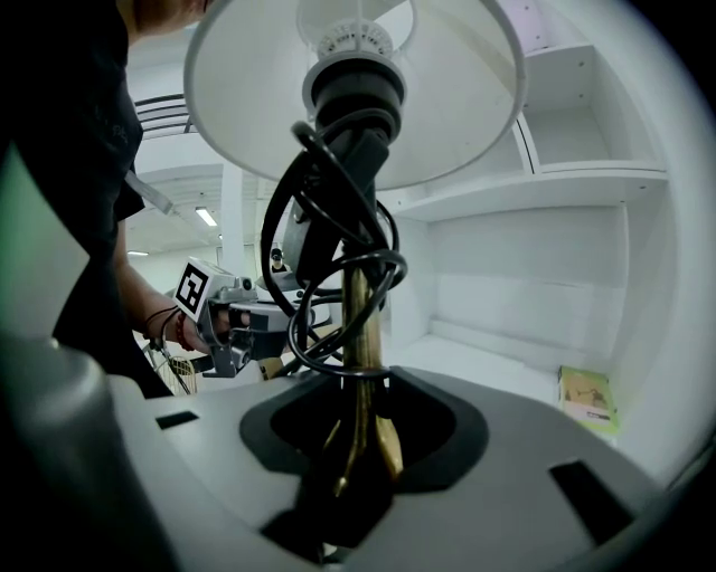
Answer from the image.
**Camera-wise, the brass stem at pixel (365, 344) or point (403, 244), which is closer?**
It's the brass stem at pixel (365, 344).

**Estimate the distance between the camera and point (366, 242). (in cm)**
I'd say 9.5 cm.

**Quick one: depth of point (480, 192), in cm?**
Somewhere near 30.7 cm.

**For point (332, 315) and point (412, 285), which is farther from the camera?**
Point (332, 315).

**From the camera's point of view, is point (239, 250) more than 70 cm away? (Y/N)**
Y

**Report the depth value at point (228, 199). (in cm)**
That's 143.6 cm.

